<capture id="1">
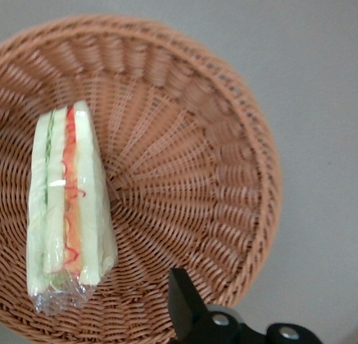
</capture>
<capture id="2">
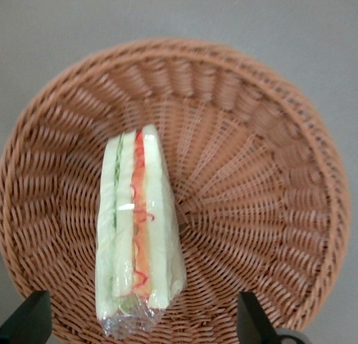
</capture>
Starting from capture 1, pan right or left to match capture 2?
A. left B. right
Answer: A. left
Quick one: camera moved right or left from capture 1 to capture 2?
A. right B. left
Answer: B. left
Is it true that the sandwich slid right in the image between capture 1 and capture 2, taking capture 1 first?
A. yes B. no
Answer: A. yes
